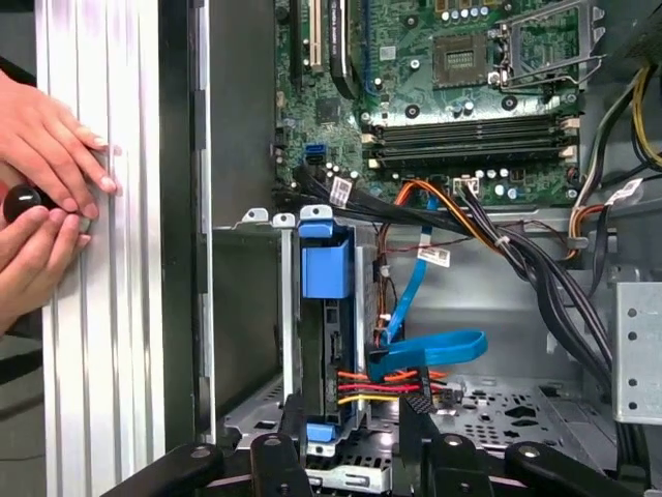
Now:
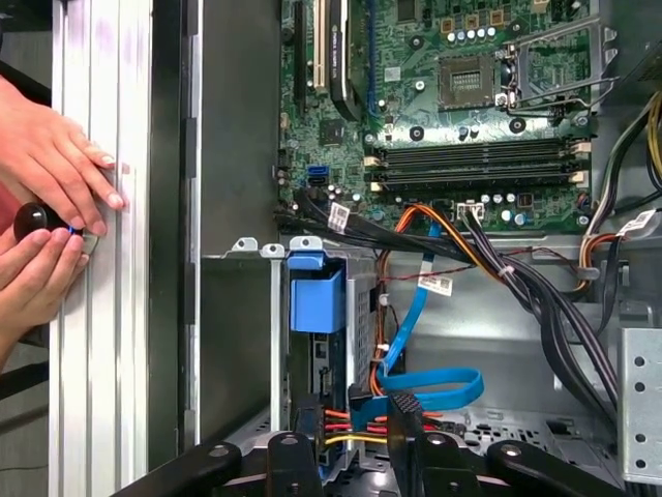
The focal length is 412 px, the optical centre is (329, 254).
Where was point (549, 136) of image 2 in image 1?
[540, 113]
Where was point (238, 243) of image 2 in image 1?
[248, 214]
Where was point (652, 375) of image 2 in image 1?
[643, 324]
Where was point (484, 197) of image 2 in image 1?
[478, 172]
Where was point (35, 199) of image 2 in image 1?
[24, 181]
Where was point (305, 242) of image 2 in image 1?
[315, 211]
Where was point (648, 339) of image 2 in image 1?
[639, 292]
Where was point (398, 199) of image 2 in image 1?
[395, 175]
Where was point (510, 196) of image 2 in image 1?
[503, 171]
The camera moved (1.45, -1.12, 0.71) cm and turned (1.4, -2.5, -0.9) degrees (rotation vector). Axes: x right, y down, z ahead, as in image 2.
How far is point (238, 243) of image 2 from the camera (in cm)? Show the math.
Match in image 1: (248, 214)
Lens distortion: small
Corrected for the turn = (248, 214) rotated by (-1.4, 2.5, 0.9) degrees = (267, 223)
Parallax in x = 267 - 238 = 29 px
Pixels from centre = 267 - 329 = -62 px
Depth = (focal length × move right - pixels from centre × move ahead) / parallax = (412 × 1.45 - (-62) × 0.71) / 29 = (597.4 - (-44.02)) / 29 = 641.42 / 29 = 22.1 cm
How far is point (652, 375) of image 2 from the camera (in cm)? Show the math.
Match in image 1: (643, 324)
Lens distortion: small
Corrected for the turn = (643, 324) rotated by (-1.4, 2.5, 0.9) degrees = (673, 342)
Parallax in y = 342 - 375 = -33 px
Pixels from centre = 342 - 254 = 88 px
Depth = (focal length × move down - pixels from centre × move ahead) / parallax = (412 × (-1.12) - 88 × 0.71) / (-33) = (-461.44 - 62.48) / (-33) = -523.92 / (-33) = 15.9 cm
